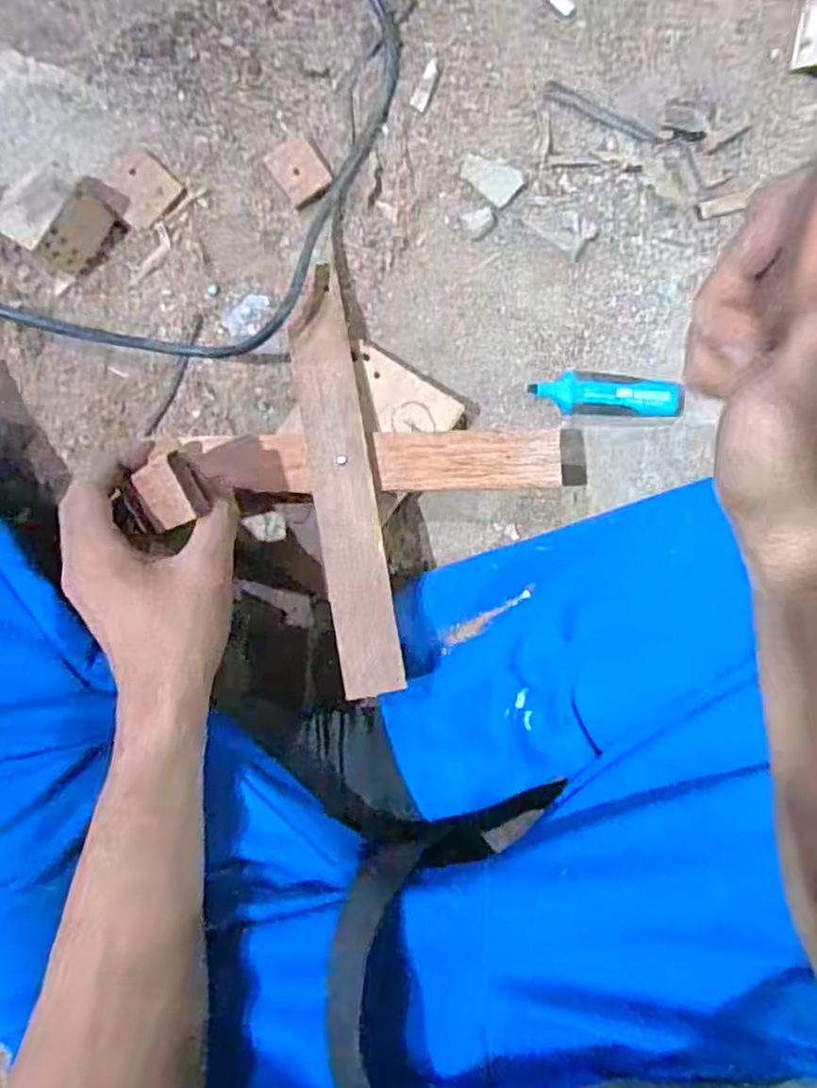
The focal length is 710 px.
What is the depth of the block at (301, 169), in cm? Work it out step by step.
Edge pixels: (280, 143), (319, 199)
Real size ≈ 4.2 cm
Size in pixels = √((319 − 280)² + (199 − 143)²) = 68 px
Depth = focal length × real size ÷ size in pixels = 710 × 4.2 ÷ 68 = 43.9 cm
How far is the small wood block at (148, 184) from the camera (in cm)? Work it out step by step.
Edge pixels: (113, 163), (165, 215)
Real size ≈ 4.5 cm
Size in pixels = √((165 − 113)² + (215 − 163)²) = 74 px
Depth = focal length × real size ÷ size in pixels = 710 × 4.5 ÷ 74 = 43.2 cm
